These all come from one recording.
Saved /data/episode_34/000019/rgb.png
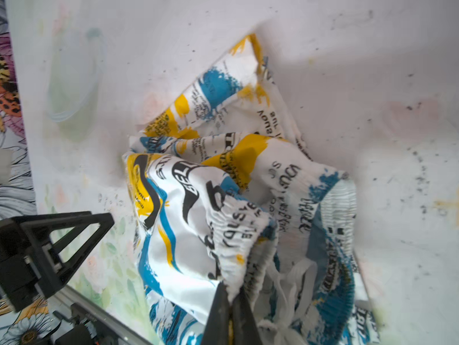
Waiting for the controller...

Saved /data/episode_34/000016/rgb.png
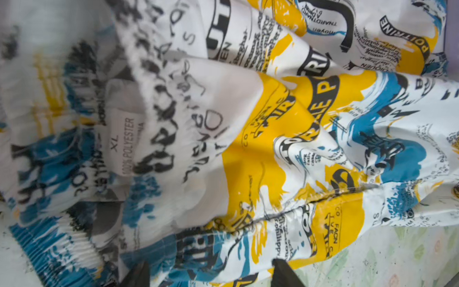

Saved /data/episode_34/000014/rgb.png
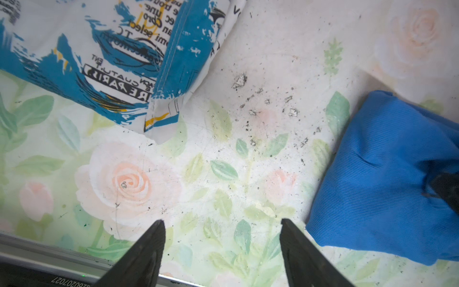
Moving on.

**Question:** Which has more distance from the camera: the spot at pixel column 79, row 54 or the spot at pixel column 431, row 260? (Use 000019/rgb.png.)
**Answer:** The farther one is the spot at pixel column 79, row 54.

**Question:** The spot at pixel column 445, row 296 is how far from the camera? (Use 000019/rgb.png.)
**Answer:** It's roughly 14cm from the lens.

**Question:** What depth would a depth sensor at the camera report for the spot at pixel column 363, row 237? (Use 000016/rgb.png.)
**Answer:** That's 29cm.

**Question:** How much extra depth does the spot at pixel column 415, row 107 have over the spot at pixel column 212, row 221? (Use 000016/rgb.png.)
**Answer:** Close to 8cm.

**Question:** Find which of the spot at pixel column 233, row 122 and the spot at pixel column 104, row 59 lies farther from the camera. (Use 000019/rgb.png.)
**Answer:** That would be the spot at pixel column 104, row 59.

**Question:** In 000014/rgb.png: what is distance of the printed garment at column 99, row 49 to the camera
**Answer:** That's 12cm.

